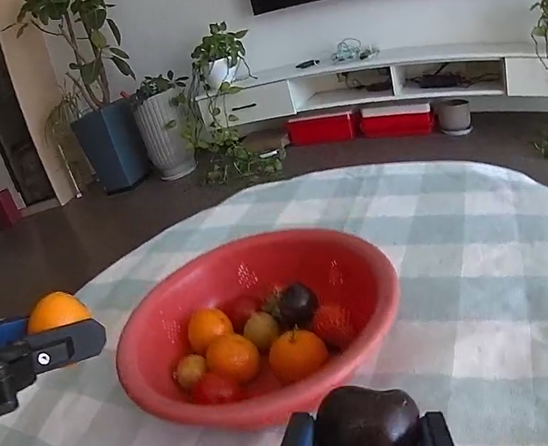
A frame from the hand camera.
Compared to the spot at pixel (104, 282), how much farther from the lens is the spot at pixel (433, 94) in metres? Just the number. 1.32
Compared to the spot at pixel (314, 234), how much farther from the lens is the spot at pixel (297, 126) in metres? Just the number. 1.89
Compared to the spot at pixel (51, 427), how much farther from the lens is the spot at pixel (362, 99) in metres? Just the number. 1.68
